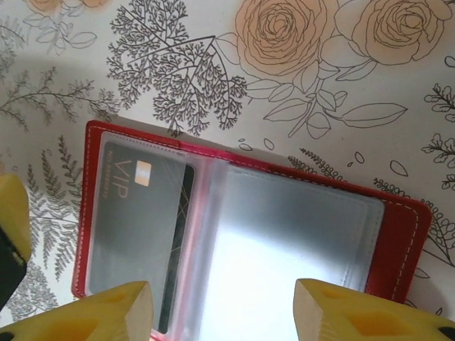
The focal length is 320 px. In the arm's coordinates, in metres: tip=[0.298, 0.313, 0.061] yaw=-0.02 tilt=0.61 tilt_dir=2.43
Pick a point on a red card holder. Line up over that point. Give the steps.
Red card holder: at (245, 247)
Going straight down, the gripper lands at: (274, 251)
Offset right in the image ≈ -0.012 m
Offset up in the image ≈ 0.001 m
Image right, in the arm's axes = (cos(yaw), sin(yaw)) = (cos(-0.02), sin(-0.02)) = (1.000, -0.020)
Image up, in the arm's axes = (-sin(yaw), cos(yaw)) = (0.020, 1.000)
Move = offset right × image right + offset up × image up = -0.012 × (1.000, -0.020) + 0.001 × (0.020, 1.000) = (-0.012, 0.001) m
Target = tip + move = (0.298, 0.313) + (-0.012, 0.001) = (0.286, 0.314) m
Length of the move = √((-0.012)² + 0.001²) = 0.012 m
Lined up to begin with (within 0.02 m)? 0.012 < 0.02, so yes
